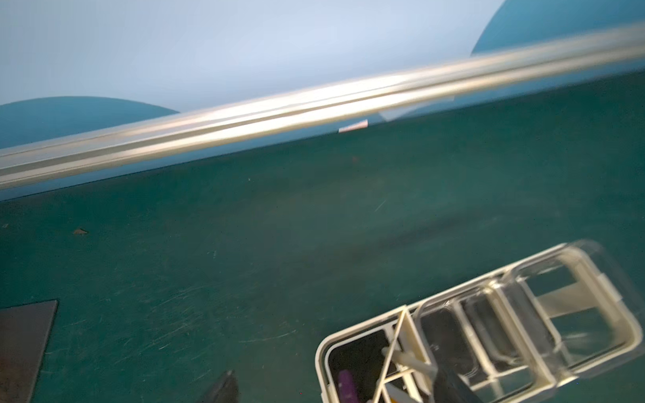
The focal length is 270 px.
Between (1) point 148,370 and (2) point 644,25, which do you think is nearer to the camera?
(1) point 148,370

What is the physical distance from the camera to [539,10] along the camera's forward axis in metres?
0.324

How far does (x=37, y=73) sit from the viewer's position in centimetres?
28.8

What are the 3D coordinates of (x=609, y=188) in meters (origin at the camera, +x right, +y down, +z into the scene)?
(0.371, -0.016, 0.328)

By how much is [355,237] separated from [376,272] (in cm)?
4.7

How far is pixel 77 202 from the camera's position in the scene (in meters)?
0.383

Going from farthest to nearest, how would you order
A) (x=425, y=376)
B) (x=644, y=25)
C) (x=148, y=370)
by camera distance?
1. (x=644, y=25)
2. (x=148, y=370)
3. (x=425, y=376)

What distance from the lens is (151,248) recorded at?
0.340 meters

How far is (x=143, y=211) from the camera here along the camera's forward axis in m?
0.367

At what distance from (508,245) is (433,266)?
96 mm

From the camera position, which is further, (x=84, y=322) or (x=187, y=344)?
(x=84, y=322)

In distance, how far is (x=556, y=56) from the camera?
0.338 m

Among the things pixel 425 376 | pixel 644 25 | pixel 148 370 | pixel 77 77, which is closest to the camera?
pixel 425 376

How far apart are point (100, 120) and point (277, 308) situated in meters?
0.302

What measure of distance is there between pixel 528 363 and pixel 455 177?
0.228 m

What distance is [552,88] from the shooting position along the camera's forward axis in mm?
413

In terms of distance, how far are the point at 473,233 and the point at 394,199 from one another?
4.02 inches

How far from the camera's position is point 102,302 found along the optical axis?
31.3 centimetres

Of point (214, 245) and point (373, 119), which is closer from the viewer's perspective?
point (214, 245)

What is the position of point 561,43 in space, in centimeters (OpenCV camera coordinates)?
(30.4, -18.7, 34.0)

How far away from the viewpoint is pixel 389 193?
1.145 ft

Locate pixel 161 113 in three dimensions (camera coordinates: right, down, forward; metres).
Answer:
(-0.199, -0.102, 0.351)
